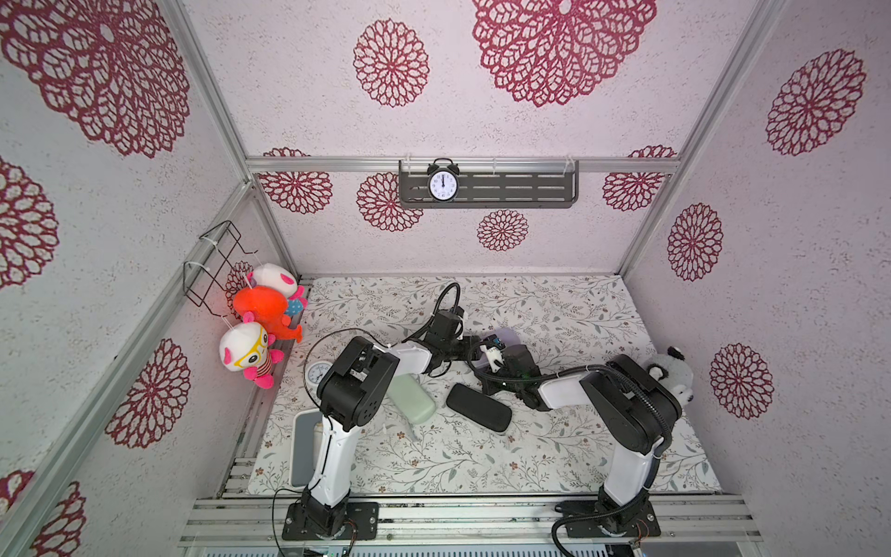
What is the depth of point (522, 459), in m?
0.84
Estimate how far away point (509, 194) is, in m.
0.96
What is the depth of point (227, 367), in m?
0.82
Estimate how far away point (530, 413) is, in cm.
91.8
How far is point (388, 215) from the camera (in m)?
1.09
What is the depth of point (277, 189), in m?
1.02
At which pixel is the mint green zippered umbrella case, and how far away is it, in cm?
(416, 403), 91.0 cm
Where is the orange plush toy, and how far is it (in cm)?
(258, 303), 91.6 cm
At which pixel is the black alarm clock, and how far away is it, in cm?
(443, 185), 92.0 cm
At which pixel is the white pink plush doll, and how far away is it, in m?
(268, 275), 0.961 m
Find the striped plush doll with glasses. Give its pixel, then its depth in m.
(244, 346), 0.813 m
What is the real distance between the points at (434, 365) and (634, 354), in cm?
64.2
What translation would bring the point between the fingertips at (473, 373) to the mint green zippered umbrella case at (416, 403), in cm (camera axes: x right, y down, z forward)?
-15.6, 6.5, -7.1
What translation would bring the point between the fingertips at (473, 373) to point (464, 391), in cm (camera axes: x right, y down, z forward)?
-2.8, 3.9, -5.6
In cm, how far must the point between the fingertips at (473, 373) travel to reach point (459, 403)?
10.6
